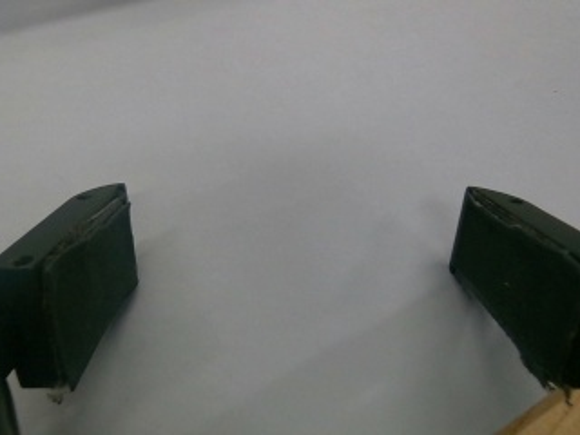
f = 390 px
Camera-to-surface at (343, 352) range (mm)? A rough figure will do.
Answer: 93
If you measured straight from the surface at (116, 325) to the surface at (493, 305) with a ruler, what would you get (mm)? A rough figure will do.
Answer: 82
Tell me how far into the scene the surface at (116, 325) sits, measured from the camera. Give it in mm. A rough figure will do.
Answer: 92
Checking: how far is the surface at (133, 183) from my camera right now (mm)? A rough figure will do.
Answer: 115
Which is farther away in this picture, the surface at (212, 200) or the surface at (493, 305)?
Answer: surface at (212, 200)
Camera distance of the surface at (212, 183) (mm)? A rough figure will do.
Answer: 117
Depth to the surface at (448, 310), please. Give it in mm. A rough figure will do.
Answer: 100
